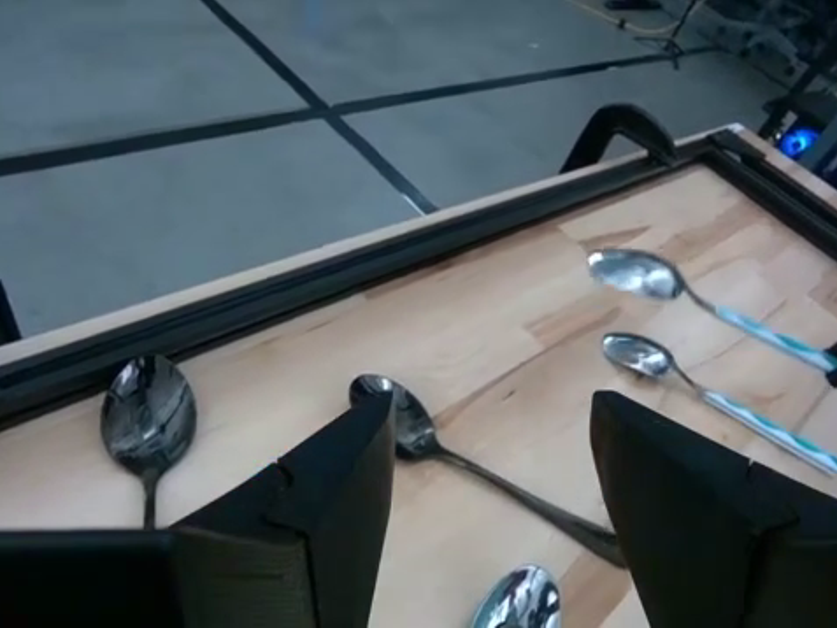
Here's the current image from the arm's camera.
> Would nudging the striped handle at pixel (818, 458) leftward in the camera's view give it more room from the dark shiny spoon at pixel (418, 444)?
no
> Suppose a depth sensor's output is colored so far things are bright and near things are dark. Which of the silver spoon at pixel (148, 414) or the striped handle at pixel (818, 458) shows up brighter?
the striped handle
> Which vertical line of a 3x3 composition grid lies farther from the striped handle at pixel (818, 458): right or left?
left
> Someone who gets it right says the silver spoon at pixel (148, 414) is on which side of the gripper in the camera view, left or right?
left
> If a strip of tape covers one side edge of the picture far enough to hide the silver spoon at pixel (148, 414) but not the dark shiny spoon at pixel (418, 444), which edge is it on: right or left?
left
